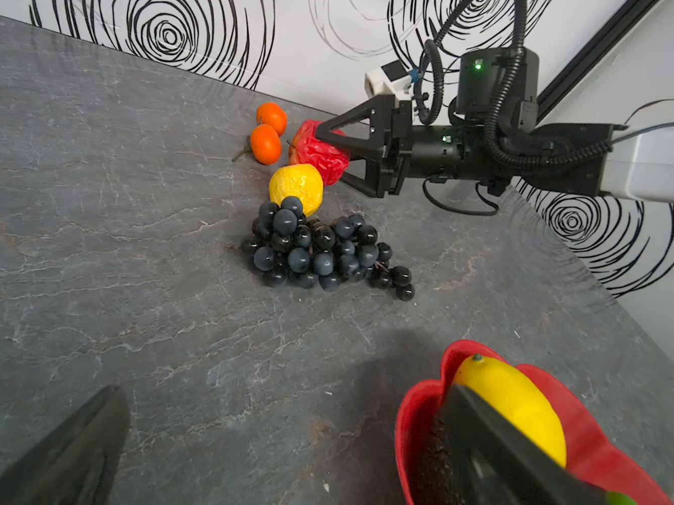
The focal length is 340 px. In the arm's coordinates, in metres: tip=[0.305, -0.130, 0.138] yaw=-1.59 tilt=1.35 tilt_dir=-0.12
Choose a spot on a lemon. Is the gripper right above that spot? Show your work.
Lemon: at (491, 377)
Going straight down, the gripper lands at: (179, 500)
Gap right in the image ≈ 0.182 m
Gap up in the image ≈ 0.063 m
Image right, in the arm's axes = (cos(yaw), sin(yaw)) = (cos(-1.59), sin(-1.59)) = (-0.019, -1.000)
Image up, in the arm's axes = (-sin(yaw), cos(yaw)) = (1.000, -0.019)
Move = gap right * image right + gap up * image up = 0.182 * (-0.019, -1.000) + 0.063 * (1.000, -0.019) = (0.060, -0.183) m
New position = tip + move = (0.305, -0.130) + (0.060, -0.183) = (0.365, -0.313) m
Distance to move = sqrt(0.060^2 + (-0.183)^2) = 0.193 m
Lined up (within 0.02 m)? 0.193 >= 0.02, so no
